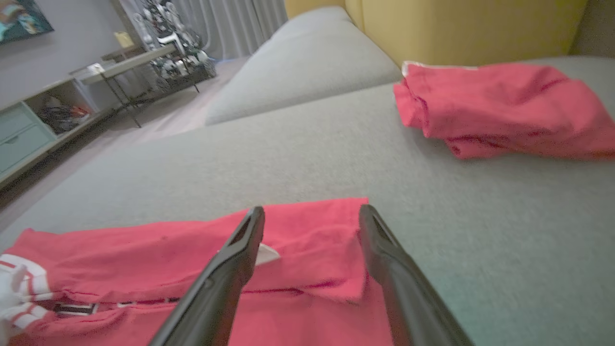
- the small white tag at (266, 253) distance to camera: 16 cm.
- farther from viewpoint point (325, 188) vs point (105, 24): Point (105, 24).
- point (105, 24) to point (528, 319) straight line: 395 cm.
